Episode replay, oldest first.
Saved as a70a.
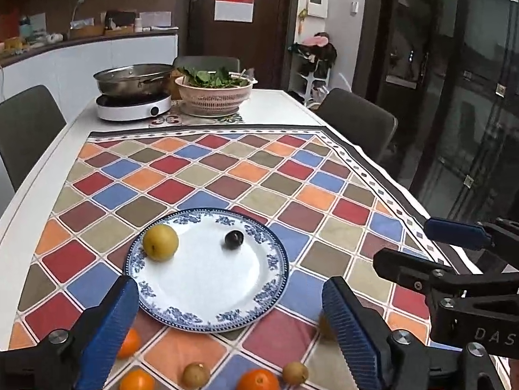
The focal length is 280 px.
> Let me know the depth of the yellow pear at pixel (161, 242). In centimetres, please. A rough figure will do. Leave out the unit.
36
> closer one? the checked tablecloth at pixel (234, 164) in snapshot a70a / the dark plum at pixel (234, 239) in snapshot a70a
dark plum
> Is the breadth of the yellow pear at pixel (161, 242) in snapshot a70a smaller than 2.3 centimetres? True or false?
false
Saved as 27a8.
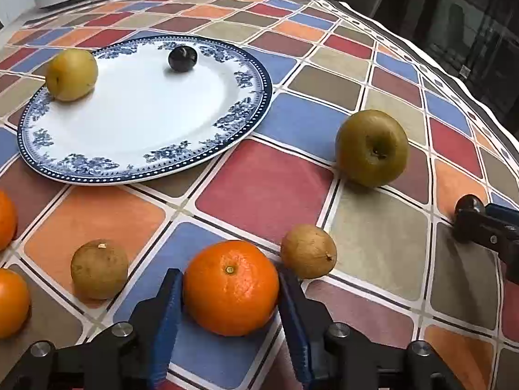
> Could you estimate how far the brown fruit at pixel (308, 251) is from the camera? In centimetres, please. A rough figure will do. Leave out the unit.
12
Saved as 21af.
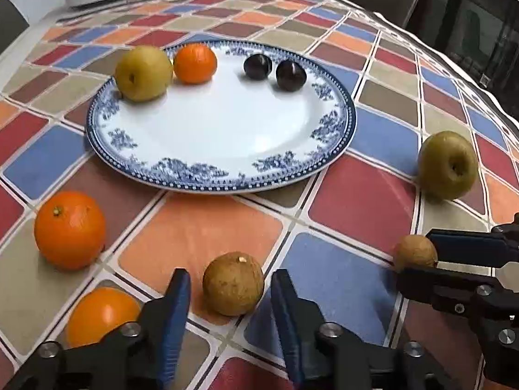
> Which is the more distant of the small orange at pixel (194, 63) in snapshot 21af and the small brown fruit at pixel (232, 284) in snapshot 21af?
small orange
